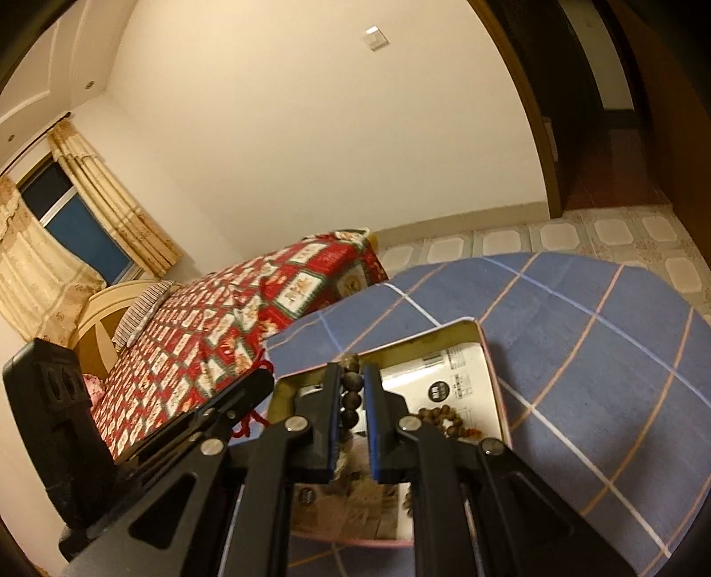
From the lens, point (226, 181) is about 1.69 m away.
Going straight from point (338, 527) to point (226, 181) covers 2.05 m.
In camera coordinates, point (458, 114) has a depth of 0.87 m.
Relative to the camera, point (369, 387) sits at a depth of 0.10 m.
Point (283, 200) is at a depth of 1.65 m.
The camera sees point (165, 217) at a depth of 1.87 m.
